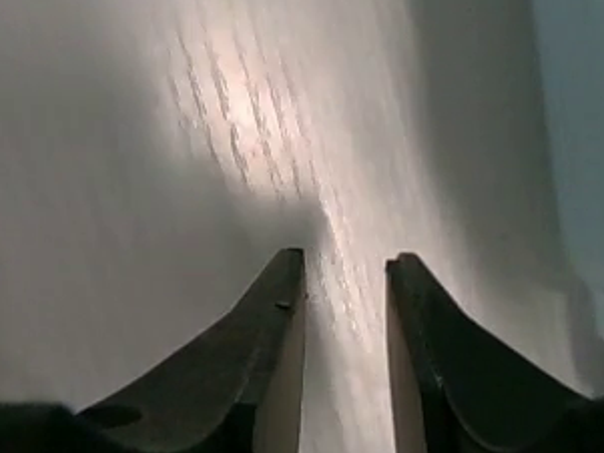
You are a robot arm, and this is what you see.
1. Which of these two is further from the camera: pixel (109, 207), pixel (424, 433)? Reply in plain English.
For pixel (109, 207) versus pixel (424, 433), the deeper object is pixel (109, 207).
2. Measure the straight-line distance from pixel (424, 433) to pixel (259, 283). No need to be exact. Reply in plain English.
The distance of pixel (424, 433) from pixel (259, 283) is about 5 cm.
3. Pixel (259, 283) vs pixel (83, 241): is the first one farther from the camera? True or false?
False
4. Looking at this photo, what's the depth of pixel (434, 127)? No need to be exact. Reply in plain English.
Pixel (434, 127) sits 18 cm from the camera.
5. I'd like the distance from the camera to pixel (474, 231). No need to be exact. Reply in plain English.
The estimated depth of pixel (474, 231) from the camera is 19 cm.
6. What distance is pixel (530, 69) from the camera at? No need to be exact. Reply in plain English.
The camera is separated from pixel (530, 69) by 18 cm.
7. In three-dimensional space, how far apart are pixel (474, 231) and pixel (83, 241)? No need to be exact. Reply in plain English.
The real-world distance between pixel (474, 231) and pixel (83, 241) is approximately 9 cm.
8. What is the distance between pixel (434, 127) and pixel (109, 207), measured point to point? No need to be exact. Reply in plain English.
The vector from pixel (434, 127) to pixel (109, 207) has a length of 7 cm.
